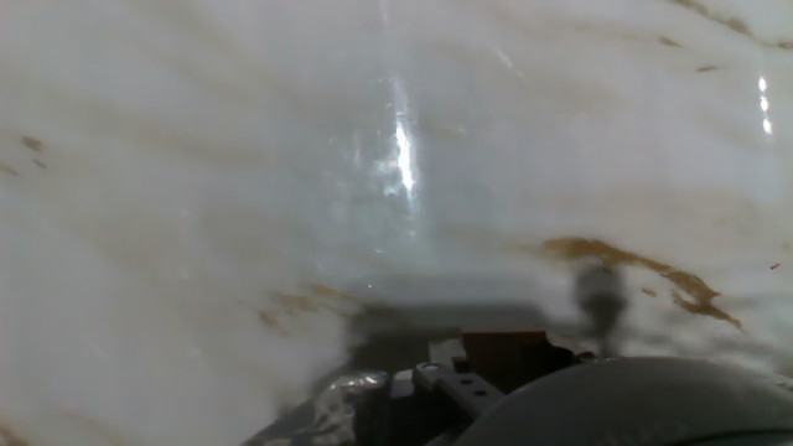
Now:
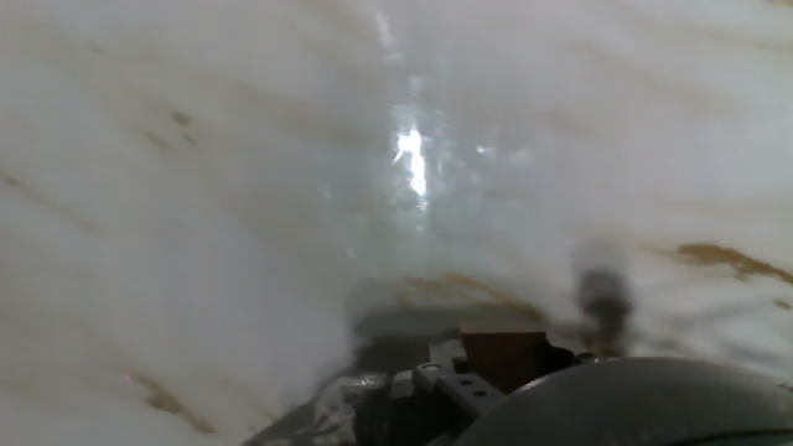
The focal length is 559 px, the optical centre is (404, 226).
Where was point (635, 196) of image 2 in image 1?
[511, 196]
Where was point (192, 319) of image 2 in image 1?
[62, 351]
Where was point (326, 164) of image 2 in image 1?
[193, 182]
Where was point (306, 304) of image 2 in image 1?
[181, 328]
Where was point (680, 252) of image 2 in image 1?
[561, 249]
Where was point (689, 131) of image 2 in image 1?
[562, 127]
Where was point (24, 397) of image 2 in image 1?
out of view
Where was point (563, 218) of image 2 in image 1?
[441, 223]
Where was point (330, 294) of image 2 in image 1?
[205, 316]
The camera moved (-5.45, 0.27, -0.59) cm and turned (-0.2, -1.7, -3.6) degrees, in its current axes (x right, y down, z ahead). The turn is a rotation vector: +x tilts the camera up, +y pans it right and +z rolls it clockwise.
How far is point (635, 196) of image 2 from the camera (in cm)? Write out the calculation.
In image 1: (511, 196)
Lens distortion: small
Corrected for the turn = (511, 196) rotated by (0.2, 1.7, 3.6) degrees = (530, 201)
Shift in x = 530 - 635 = -105 px
Pixels from centre = 530 - 404 = 126 px
Depth = (focal length * move right - pixels from centre * move ahead) / shift = (559 * (-5.45) - 126 * (-0.59)) / (-105) = (-3046.55 - (-74.34)) / (-105) = -2972.21 / (-105) = 28.3 cm
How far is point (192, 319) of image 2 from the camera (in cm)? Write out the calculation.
In image 1: (62, 351)
Lens distortion: small
Corrected for the turn = (62, 351) rotated by (0.2, 1.7, 3.6) degrees = (78, 326)
Shift in x = 78 - 192 = -114 px
Pixels from centre = 78 - 404 = -326 px
Depth = (focal length * move right - pixels from centre * move ahead) / shift = (559 * (-5.45) - (-326) * (-0.59)) / (-114) = (-3046.55 - 192.34) / (-114) = -3238.89 / (-114) = 28.4 cm
